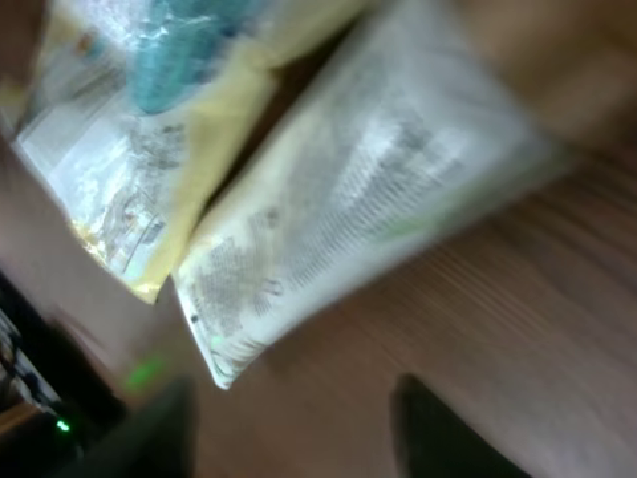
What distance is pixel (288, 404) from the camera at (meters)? 0.220 m
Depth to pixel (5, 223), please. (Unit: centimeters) 35.0 cm
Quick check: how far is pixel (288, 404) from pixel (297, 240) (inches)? 4.9 in
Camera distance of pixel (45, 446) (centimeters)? 32.4 cm
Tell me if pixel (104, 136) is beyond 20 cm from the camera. no
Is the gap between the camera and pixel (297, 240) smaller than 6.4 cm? no
